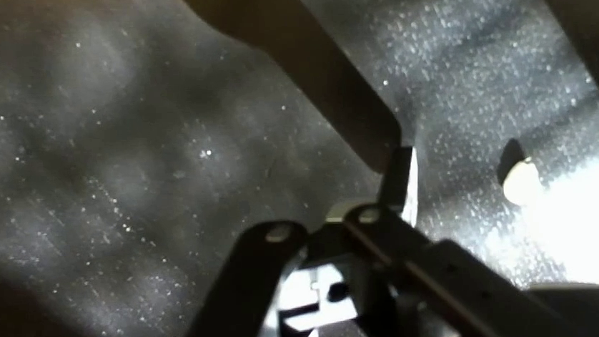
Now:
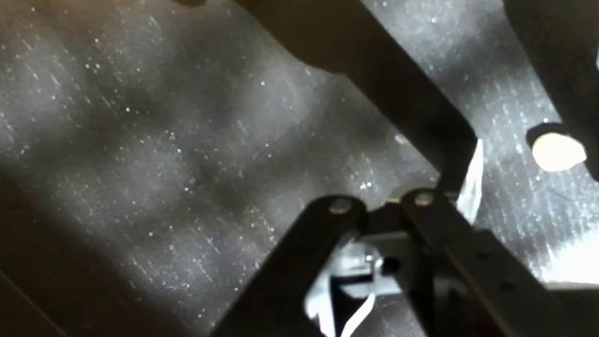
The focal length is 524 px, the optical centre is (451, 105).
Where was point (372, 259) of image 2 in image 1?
moved
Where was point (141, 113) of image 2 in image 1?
out of view
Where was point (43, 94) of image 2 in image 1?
out of view
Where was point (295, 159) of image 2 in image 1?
[126, 127]
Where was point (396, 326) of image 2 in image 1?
hidden
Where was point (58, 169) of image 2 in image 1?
out of view
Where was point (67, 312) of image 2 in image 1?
out of view
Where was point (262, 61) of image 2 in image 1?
[74, 22]
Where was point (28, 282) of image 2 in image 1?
out of view
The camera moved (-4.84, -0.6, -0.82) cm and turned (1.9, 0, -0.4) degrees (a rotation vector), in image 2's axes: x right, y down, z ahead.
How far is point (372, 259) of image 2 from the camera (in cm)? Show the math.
Match in image 1: it moved, so can't triangulate
Depth ≈ 11.4 cm
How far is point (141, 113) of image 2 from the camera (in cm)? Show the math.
Match in image 1: out of view, so can't triangulate
Depth ≈ 15.8 cm
